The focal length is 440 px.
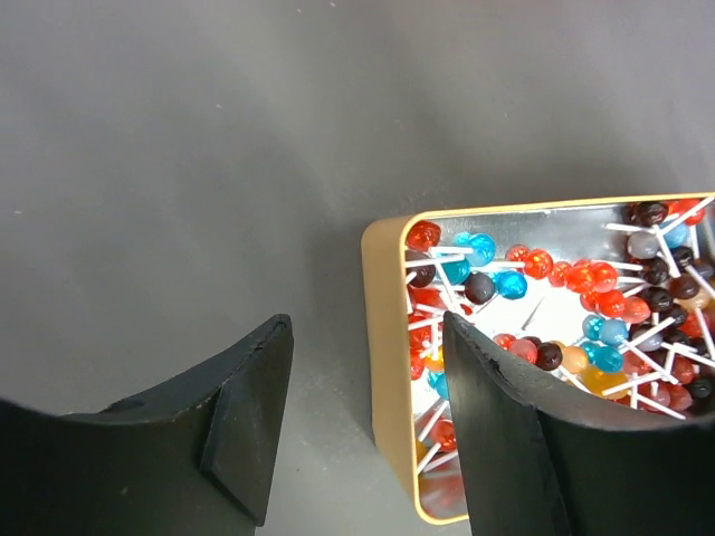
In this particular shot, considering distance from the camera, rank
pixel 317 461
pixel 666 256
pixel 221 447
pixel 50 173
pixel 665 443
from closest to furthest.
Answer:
pixel 665 443 → pixel 221 447 → pixel 50 173 → pixel 317 461 → pixel 666 256

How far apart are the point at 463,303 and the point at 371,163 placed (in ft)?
0.244

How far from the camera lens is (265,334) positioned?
12.2 cm

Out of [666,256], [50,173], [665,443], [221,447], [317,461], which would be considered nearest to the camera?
[665,443]

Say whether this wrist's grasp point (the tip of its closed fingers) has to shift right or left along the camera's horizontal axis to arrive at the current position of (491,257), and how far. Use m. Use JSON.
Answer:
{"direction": "right", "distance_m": 0.055}

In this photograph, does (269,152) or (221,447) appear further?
(269,152)

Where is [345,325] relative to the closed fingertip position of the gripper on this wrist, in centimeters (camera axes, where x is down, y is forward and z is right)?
(0.6, 4.7, -0.9)

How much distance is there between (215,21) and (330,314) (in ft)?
0.423

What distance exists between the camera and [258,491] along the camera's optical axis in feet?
0.349

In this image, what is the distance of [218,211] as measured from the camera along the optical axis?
0.179 m

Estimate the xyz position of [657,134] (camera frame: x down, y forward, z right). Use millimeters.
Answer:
(-72, 233, 159)

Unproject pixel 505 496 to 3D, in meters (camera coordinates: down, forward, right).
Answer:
(0.043, 0.081, 0.027)

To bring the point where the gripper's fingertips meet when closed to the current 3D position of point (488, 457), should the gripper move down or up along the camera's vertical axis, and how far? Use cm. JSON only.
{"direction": "down", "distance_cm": 2.1}

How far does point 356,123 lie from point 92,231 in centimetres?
11.6

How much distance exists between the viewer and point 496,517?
3.45 inches

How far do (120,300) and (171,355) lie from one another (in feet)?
0.097

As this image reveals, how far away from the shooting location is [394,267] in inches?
5.91

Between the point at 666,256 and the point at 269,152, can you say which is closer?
the point at 269,152

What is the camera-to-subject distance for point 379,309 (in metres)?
0.175

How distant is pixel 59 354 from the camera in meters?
0.167

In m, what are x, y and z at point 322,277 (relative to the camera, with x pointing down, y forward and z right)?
(0.004, 0.192, -0.018)

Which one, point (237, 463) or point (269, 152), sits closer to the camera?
point (237, 463)

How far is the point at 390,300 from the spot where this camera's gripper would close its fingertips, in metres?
0.016

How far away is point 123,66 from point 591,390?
0.254 m

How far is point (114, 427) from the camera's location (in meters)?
0.048

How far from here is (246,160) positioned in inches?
7.09

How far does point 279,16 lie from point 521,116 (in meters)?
0.120
